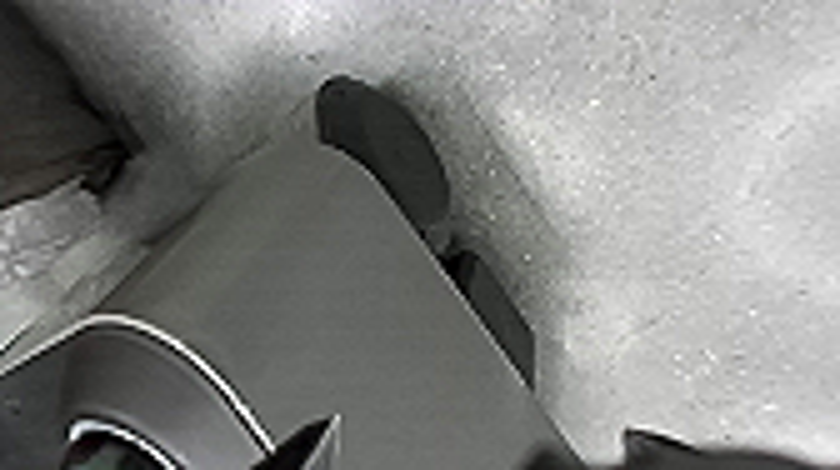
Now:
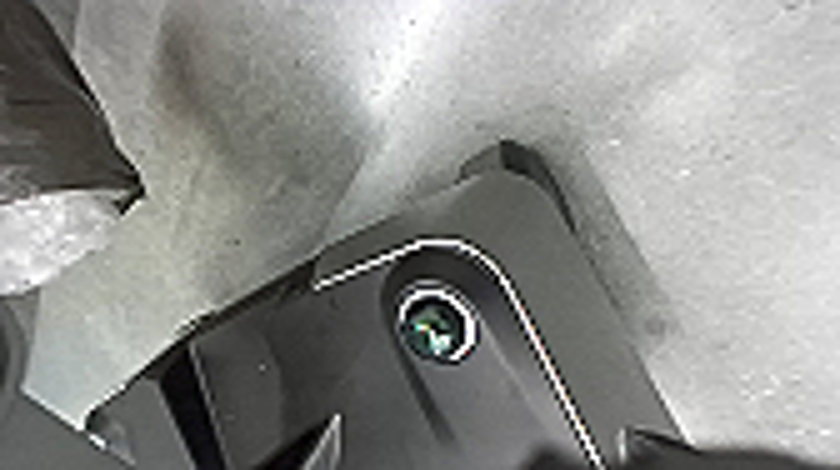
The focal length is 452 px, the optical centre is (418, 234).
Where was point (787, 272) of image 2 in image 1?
[730, 226]
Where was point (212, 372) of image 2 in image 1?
out of view
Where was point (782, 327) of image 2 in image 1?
[723, 294]
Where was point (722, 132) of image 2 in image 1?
[644, 40]
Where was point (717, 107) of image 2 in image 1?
[634, 2]
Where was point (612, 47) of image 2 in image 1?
out of view
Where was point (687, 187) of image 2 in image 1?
[600, 123]
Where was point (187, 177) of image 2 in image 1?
out of view
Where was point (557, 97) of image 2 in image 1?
[412, 5]
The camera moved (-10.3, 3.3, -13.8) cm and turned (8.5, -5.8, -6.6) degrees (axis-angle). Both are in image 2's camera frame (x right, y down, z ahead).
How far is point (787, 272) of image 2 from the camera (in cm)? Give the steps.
In image 1: (730, 226)
Lens distortion: small
With the camera's turn undone = (730, 226) rotated by (-8.5, 5.8, 6.6) degrees = (803, 338)
Disparity in y = 338 - 272 = 66 px
Pixels from centre = 338 - 234 = 104 px
Depth = (focal length * move down - pixels from centre * move ahead) / disparity = (452 * 3.3 - 104 * (-13.8)) / 66 = (1491.6 - (-1435.2)) / 66 = 2926.8 / 66 = 44.3 cm
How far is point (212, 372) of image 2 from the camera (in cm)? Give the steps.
In image 1: out of view, so can't triangulate
Depth: about 51.6 cm
